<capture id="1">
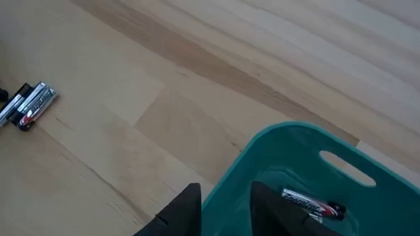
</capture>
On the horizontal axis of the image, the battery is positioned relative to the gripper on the left.
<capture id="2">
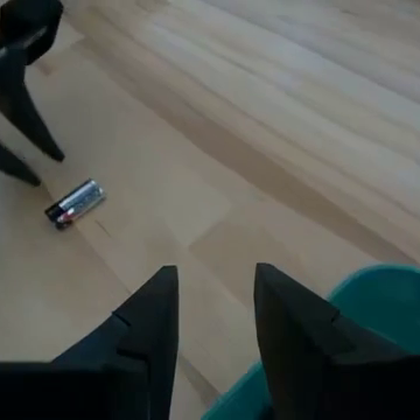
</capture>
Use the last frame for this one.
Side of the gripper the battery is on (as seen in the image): left
